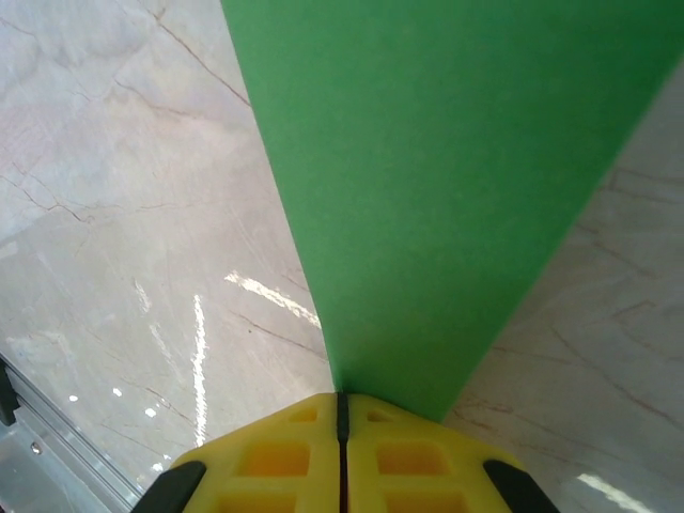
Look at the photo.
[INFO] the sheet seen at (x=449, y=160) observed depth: 6 cm
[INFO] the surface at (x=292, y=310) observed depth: 9 cm
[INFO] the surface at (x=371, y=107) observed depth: 6 cm
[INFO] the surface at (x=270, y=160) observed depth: 8 cm
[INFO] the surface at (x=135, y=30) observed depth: 8 cm
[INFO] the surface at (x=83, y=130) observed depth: 11 cm
